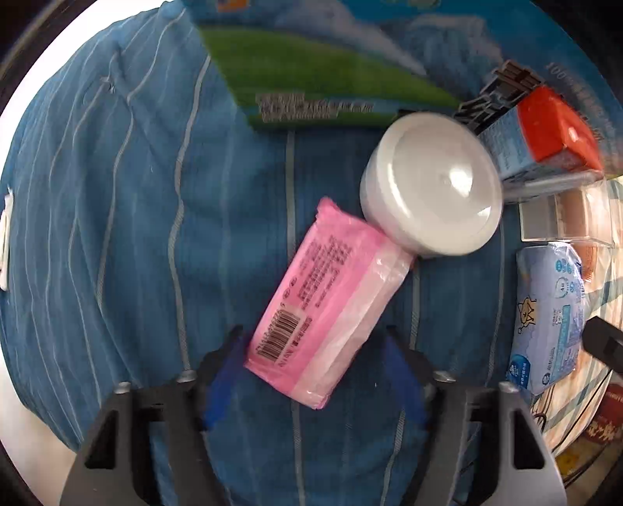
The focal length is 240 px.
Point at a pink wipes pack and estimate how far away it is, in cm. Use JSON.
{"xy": [327, 304], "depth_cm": 10.4}
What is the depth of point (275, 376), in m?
0.106
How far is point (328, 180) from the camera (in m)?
0.119
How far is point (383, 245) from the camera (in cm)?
10.0
